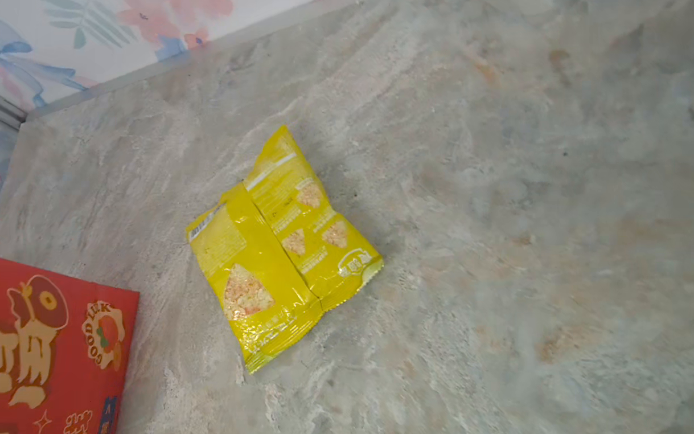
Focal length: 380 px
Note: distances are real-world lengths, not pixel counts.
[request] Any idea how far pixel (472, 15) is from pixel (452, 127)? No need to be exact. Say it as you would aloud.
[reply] four inches
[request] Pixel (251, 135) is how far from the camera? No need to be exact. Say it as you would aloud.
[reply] fifteen inches
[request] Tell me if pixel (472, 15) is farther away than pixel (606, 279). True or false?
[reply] true
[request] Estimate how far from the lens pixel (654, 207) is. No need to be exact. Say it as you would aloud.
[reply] ten inches
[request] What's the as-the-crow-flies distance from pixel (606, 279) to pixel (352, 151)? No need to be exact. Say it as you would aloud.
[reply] seven inches
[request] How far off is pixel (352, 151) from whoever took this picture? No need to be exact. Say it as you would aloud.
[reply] thirteen inches
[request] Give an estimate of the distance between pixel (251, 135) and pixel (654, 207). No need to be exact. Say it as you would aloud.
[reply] twelve inches
